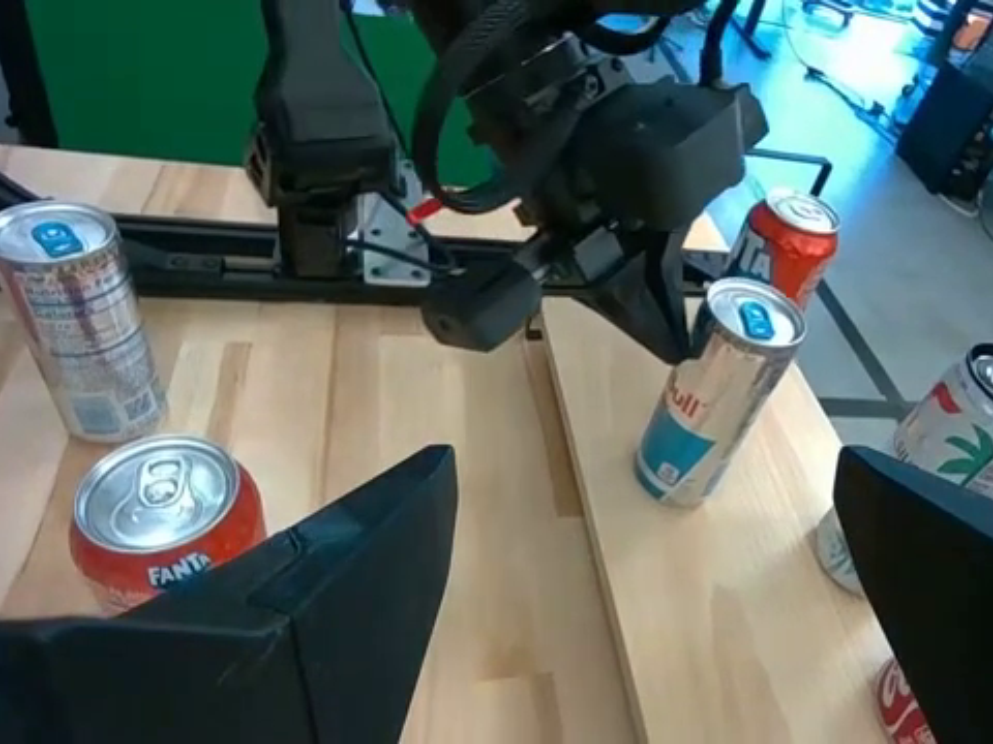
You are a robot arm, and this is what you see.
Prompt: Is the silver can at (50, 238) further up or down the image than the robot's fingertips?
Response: up

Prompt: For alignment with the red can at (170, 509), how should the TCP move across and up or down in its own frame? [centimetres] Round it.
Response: left: 17; down: 8

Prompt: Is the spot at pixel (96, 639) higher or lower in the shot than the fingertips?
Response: lower

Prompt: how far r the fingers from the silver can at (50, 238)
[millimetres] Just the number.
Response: 353

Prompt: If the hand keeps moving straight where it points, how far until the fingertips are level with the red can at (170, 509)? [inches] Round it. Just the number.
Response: 5

